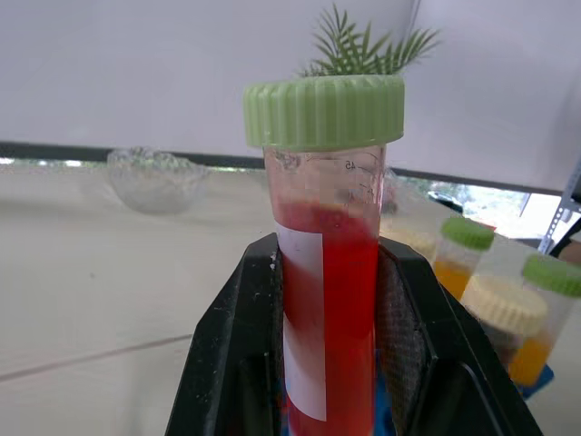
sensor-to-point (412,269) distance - 3.0 inches
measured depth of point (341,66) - 19.6 inches
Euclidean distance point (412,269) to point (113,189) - 18.7 inches
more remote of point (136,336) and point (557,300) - point (136,336)
